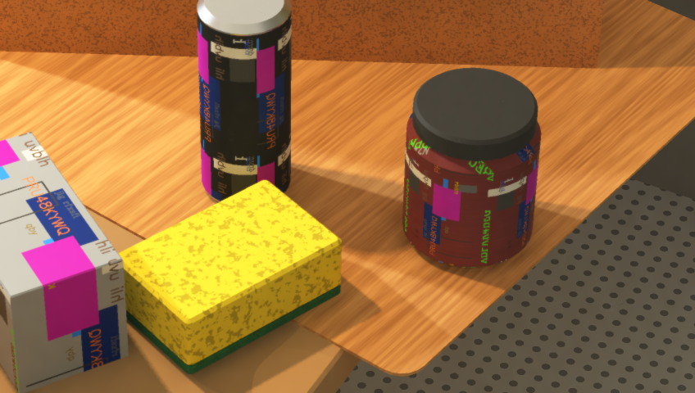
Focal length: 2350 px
dist the can located at (244, 94) to the sponge located at (229, 275) = 0.11m
the can located at (244, 94) distance to camera = 1.33m
the sponge located at (229, 275) depth estimate = 1.28m
depth of the spot at (570, 5) = 1.47m
the jar located at (471, 167) z-depth = 1.30m
camera distance difference the spot at (356, 30) vs the spot at (153, 323) = 0.20m
